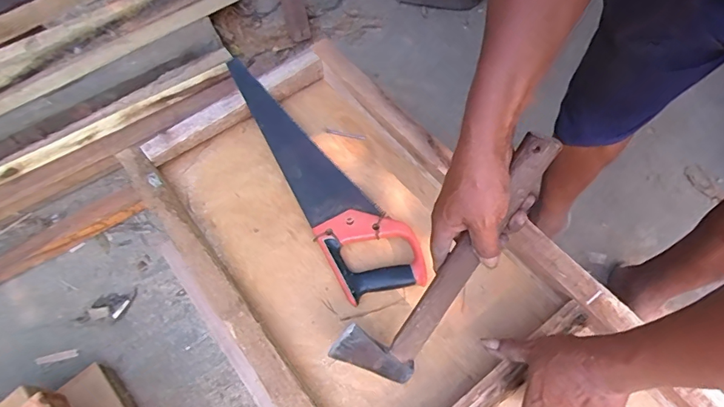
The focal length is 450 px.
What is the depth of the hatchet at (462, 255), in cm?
48.0
